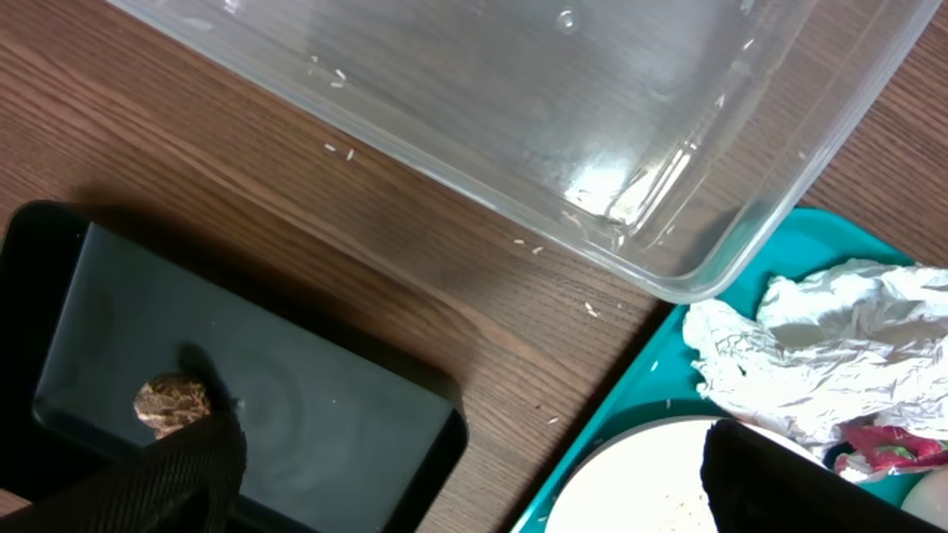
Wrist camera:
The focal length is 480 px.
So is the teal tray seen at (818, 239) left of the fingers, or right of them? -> Going by the photo, right.
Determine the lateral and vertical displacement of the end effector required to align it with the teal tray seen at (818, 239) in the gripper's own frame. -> You'd move 19.1 cm to the right and 3.0 cm down.
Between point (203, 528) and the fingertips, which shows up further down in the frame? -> In the frame, point (203, 528) appears further down.
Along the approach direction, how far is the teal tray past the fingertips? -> 17.5 cm along the approach axis.
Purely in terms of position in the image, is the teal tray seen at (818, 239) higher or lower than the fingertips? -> In the image, the teal tray seen at (818, 239) appears higher than the fingertips.
